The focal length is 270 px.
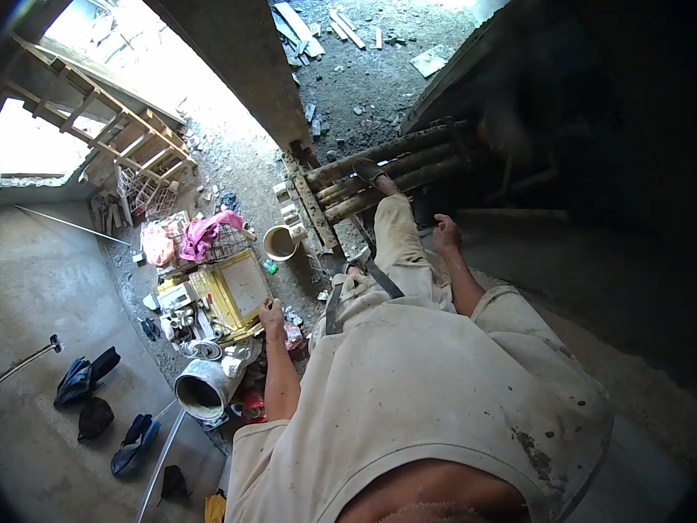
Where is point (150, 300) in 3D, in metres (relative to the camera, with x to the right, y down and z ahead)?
(-2.512, 0.485, 2.686)

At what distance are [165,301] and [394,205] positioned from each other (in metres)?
2.275

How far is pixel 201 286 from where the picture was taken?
2.182m

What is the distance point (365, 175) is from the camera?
122.8cm

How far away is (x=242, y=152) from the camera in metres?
2.635

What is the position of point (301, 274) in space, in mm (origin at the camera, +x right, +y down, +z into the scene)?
(-496, 142, 2816)

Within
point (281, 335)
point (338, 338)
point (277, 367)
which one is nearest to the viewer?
point (338, 338)

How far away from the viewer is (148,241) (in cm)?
183.5

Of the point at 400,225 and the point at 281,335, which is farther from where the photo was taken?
the point at 400,225

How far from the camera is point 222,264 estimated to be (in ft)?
7.488

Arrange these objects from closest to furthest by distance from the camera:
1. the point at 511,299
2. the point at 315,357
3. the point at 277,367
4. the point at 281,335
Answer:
the point at 511,299
the point at 315,357
the point at 277,367
the point at 281,335

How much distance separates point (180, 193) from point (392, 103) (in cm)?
272.3

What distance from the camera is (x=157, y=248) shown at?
188.8 cm

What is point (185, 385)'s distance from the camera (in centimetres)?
214.1

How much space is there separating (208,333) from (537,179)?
10.602 ft

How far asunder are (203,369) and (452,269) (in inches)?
98.43

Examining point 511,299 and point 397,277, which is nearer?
point 511,299

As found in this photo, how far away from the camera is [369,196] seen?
126.8 cm

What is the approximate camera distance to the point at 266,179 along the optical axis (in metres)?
2.678

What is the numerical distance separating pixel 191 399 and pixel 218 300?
122.8 cm

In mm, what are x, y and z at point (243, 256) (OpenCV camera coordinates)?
(-1070, -53, 2585)

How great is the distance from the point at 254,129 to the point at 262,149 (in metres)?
0.265
